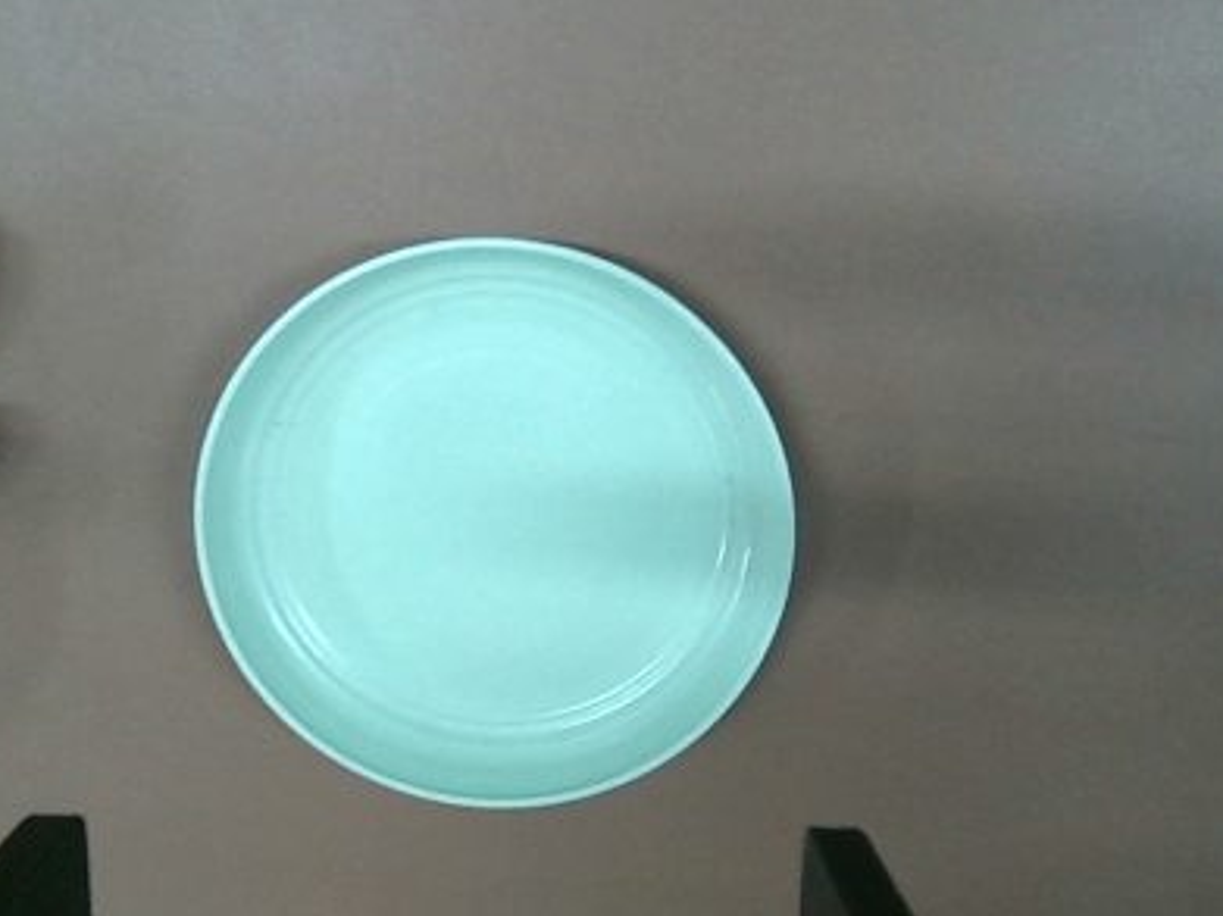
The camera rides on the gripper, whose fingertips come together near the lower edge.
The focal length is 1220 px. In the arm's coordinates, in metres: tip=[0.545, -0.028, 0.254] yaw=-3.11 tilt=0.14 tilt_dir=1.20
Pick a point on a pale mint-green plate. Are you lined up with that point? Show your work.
Pale mint-green plate: at (495, 492)
Where the gripper would land: (533, 455)
Gap right in the picture ≈ -0.013 m
Gap up in the picture ≈ -0.013 m
Picture right, in the arm's axes = (cos(yaw), sin(yaw)) = (cos(-3.11), sin(-3.11)) = (-1.000, -0.032)
Picture up, in the arm's axes = (-sin(yaw), cos(yaw)) = (0.032, -1.000)
Move = gap right × picture right + gap up × picture up = -0.013 × (-1.000, -0.032) + (-0.013) × (0.032, -1.000) = (0.013, 0.013) m
New position = tip + move = (0.545, -0.028) + (0.013, 0.013) = (0.558, -0.015) m
Distance to move = √(0.013² + 0.013²) = 0.018 m
Lined up (within 0.02 m)? 0.018 < 0.02, so yes
